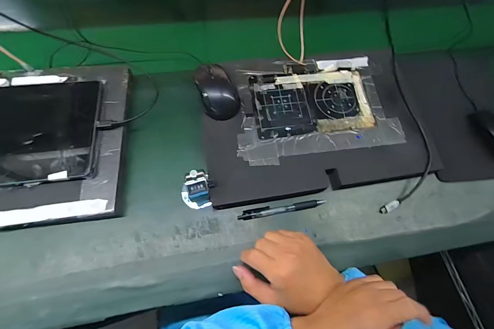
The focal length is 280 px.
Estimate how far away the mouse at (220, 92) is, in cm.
49.0
